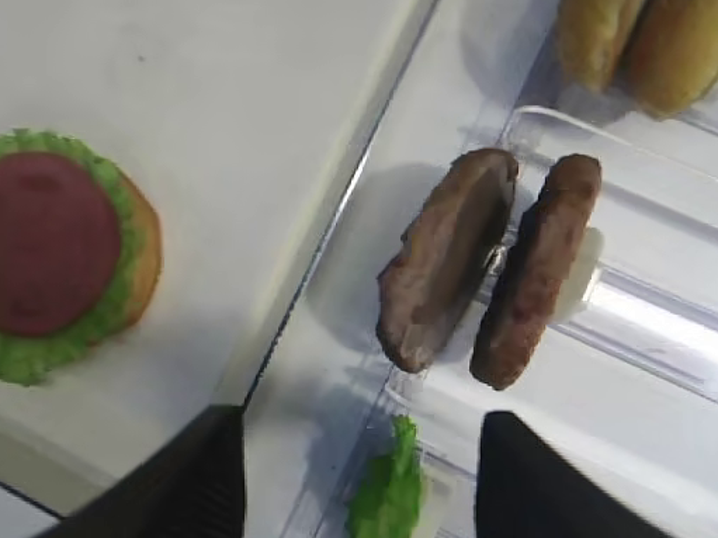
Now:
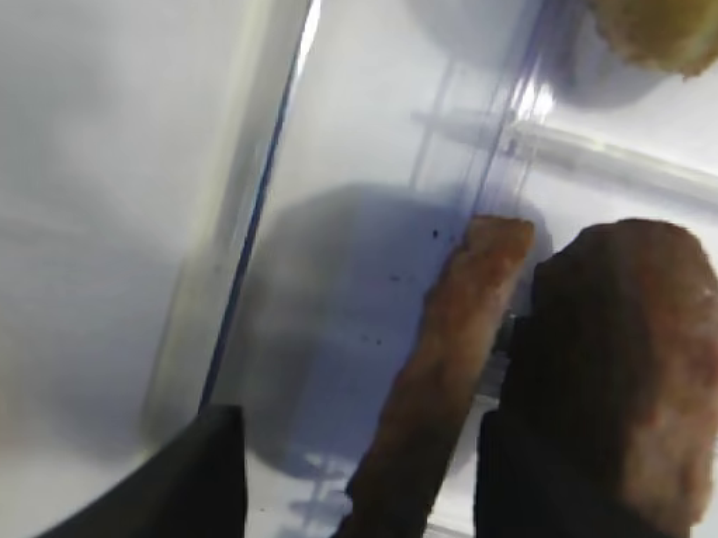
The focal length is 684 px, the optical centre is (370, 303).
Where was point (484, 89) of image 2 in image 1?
[503, 116]
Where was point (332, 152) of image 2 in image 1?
[408, 142]
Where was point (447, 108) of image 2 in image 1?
[480, 126]
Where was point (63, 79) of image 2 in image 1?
[264, 84]
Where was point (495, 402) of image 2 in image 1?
[489, 312]
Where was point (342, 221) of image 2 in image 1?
[408, 184]
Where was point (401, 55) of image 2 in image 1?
[457, 93]
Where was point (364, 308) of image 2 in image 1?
hidden
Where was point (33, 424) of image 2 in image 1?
[192, 287]
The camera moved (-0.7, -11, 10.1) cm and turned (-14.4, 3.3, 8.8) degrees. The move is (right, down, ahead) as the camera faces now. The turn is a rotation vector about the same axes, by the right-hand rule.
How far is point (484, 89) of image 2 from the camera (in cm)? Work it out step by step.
In image 1: (503, 116)
Lens distortion: small
Corrected for the turn = (503, 116) rotated by (14.4, -3.3, -8.8) degrees = (428, -102)
Parallax in y = -102 - 89 = -191 px
Pixels from centre = -102 - 303 = -405 px
Depth = (focal length · move down - pixels from centre · move ahead) / parallax = (684 · (-11) - (-405) · 10.1) / (-191) = (-7524 - (-4090.5)) / (-191) = -3433.5 / (-191) = 18.0 cm
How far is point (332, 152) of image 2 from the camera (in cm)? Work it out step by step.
In image 1: (408, 142)
Lens distortion: small
Corrected for the turn = (408, 142) rotated by (14.4, -3.3, -8.8) degrees = (329, -56)
Parallax in y = -56 - 152 = -208 px
Pixels from centre = -56 - 303 = -359 px
Depth = (focal length · move down - pixels from centre · move ahead) / parallax = (684 · (-11) - (-359) · 10.1) / (-208) = (-7524 - (-3625.9)) / (-208) = -3898.1 / (-208) = 18.7 cm
